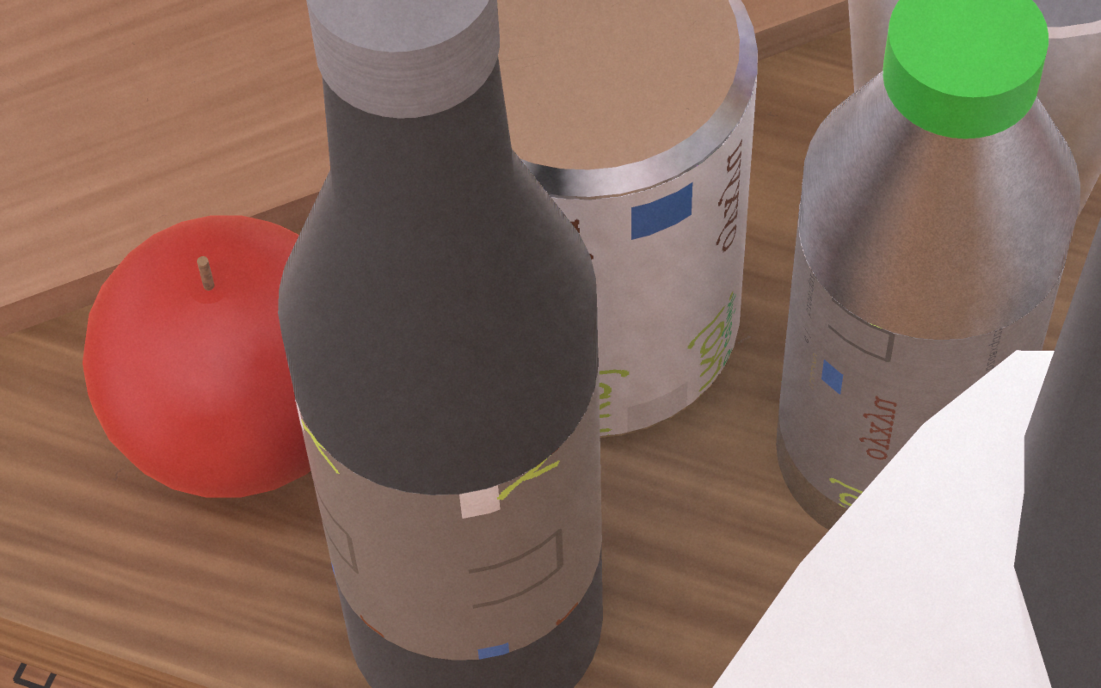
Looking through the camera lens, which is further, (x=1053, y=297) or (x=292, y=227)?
(x=292, y=227)

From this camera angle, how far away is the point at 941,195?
0.494m

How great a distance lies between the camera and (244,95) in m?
0.660

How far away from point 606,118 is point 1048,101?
10.6 centimetres

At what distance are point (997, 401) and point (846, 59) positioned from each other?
44.1 cm

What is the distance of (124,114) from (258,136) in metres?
0.036

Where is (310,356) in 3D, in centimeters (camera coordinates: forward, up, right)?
(46.4, -0.2, -4.4)

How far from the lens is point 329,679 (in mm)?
587

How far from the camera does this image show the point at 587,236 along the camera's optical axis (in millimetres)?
539

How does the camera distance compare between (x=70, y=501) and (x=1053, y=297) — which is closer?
(x=1053, y=297)

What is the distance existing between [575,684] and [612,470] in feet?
0.186

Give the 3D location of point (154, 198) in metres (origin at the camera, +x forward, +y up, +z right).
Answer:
(0.644, 0.037, -0.100)

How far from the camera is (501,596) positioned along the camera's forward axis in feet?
1.712

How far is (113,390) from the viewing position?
574 mm

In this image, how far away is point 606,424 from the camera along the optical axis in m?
0.609

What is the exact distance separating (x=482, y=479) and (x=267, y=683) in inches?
5.19

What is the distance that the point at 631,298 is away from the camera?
563 millimetres

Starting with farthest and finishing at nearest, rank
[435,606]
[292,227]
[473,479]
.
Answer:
[292,227]
[435,606]
[473,479]

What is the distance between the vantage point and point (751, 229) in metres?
0.649

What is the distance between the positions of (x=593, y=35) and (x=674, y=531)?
12.8cm

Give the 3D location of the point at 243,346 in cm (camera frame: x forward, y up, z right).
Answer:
(56.6, 0.0, -6.8)

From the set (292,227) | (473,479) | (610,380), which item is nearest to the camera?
(473,479)

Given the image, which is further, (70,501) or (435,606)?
(70,501)
